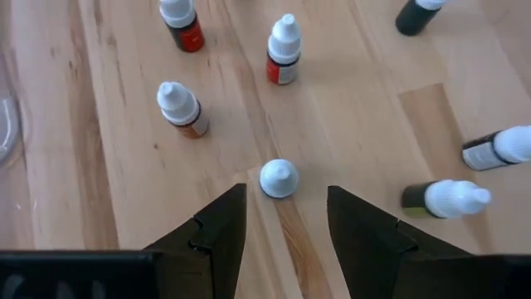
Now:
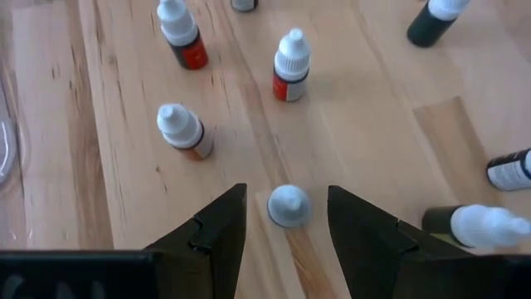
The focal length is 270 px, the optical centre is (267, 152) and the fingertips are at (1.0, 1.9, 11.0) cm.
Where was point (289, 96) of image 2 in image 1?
[281, 79]
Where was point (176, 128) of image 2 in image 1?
[175, 105]
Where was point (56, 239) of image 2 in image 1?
[59, 209]
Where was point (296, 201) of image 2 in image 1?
[287, 172]
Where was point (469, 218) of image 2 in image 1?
[440, 190]
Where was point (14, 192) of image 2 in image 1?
[17, 165]
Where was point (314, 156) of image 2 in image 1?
[303, 136]
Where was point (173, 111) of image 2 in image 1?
[173, 89]
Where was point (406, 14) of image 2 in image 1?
[395, 3]
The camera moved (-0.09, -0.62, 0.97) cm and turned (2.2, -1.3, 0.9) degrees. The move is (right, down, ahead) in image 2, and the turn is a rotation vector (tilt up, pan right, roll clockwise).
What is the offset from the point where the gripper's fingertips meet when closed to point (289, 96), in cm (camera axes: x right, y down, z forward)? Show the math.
Same point in image 1: (281, 79)
Lens distortion: small
With the camera's turn undone = (281, 79) rotated by (-2.2, 1.3, -0.9) degrees = (286, 90)
Disparity in y = 90 - 96 = -6 px, too small to triangulate
Estimated depth: about 15.2 cm
Right of the camera = (x - centre x) * depth / focal length = (289 - 267) * 15.2 / 270 = 1.2 cm
Down from the camera = (y - centre y) * depth / focal length = (96 - 152) * 15.2 / 270 = -3.2 cm
Offset = (right, down, depth) - fingertips = (1.2, -3.2, 15.2) - (1.0, 1.9, 11.0) = (0.2, -5.1, 4.2) cm
Would closing now pinch that exact spot? no
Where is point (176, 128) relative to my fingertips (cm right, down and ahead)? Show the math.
Same point in image 1: (175, 105)
Lens distortion: small
With the camera's turn undone = (175, 105) rotated by (-2.2, 1.3, -0.9) degrees = (182, 117)
Disparity in y = 117 - 128 = -11 px
Pixels from centre = 117 - 152 = -35 px
Depth = (focal length * move down - pixels from centre * move ahead) / disparity = (270 * (-0.62) - (-35) * 0.97) / (-11) = (-167.4 - (-33.95)) / (-11) = -133.45 / (-11) = 12.1 cm
Right of the camera = (x - centre x) * depth / focal length = (176 - 267) * 12.1 / 270 = -4.1 cm
Down from the camera = (y - centre y) * depth / focal length = (128 - 152) * 12.1 / 270 = -1.1 cm
Offset = (right, down, depth) - fingertips = (-4.1, -1.1, 12.1) - (1.0, 1.9, 11.0) = (-5.1, -3.0, 1.1) cm
Would closing now pinch that exact spot? no
